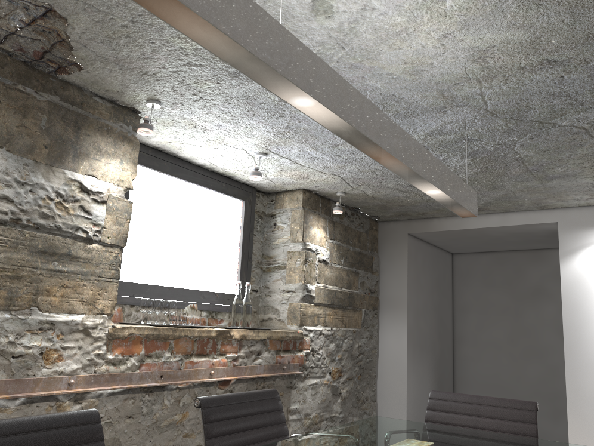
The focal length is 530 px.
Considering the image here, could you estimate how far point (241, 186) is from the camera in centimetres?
399

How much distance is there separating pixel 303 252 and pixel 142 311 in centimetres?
146

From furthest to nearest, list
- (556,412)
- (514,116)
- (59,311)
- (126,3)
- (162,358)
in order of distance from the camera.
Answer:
(556,412), (162,358), (514,116), (59,311), (126,3)

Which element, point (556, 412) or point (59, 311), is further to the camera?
point (556, 412)

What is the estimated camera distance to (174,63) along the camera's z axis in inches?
86.6

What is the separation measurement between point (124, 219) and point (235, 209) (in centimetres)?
140

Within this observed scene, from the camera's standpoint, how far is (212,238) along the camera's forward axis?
147 inches

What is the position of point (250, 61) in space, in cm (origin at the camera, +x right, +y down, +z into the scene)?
(-10, -33, 108)

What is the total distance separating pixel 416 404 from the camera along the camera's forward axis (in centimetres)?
490

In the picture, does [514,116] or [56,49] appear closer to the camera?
[56,49]

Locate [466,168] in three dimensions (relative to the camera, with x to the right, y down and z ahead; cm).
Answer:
(109, -35, 340)

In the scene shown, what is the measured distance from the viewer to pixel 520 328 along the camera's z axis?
5568mm

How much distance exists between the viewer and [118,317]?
118 inches

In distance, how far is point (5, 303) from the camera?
6.94ft

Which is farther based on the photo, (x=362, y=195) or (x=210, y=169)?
(x=362, y=195)

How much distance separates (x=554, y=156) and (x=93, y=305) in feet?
8.69

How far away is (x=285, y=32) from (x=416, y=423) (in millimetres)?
1842

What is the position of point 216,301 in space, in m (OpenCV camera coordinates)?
(-0.56, 0.54, 3.67)

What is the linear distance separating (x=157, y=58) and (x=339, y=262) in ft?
8.68

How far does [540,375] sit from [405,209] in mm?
2385

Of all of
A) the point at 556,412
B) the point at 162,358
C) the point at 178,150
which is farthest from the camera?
the point at 556,412

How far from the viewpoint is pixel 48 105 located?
233 cm

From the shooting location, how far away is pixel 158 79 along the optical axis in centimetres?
235
